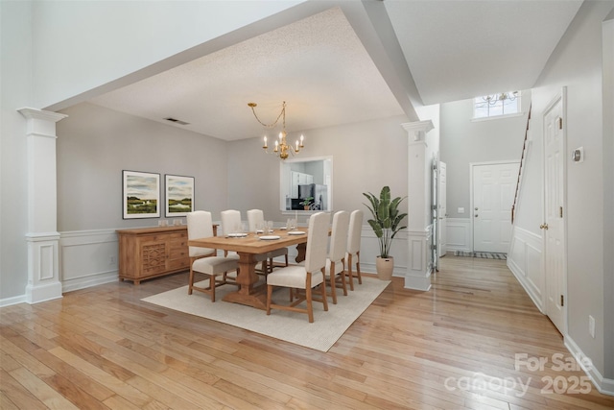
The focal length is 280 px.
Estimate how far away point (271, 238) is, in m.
3.355
